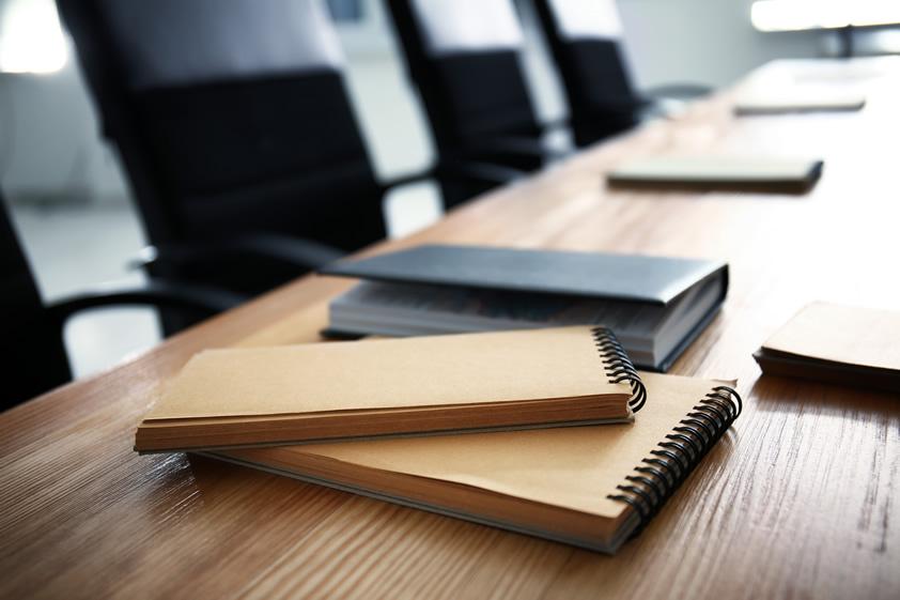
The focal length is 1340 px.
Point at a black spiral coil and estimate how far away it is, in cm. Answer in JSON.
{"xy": [679, 454], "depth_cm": 53.9}
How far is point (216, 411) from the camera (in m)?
0.574
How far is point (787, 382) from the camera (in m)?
0.637
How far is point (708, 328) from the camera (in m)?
0.712
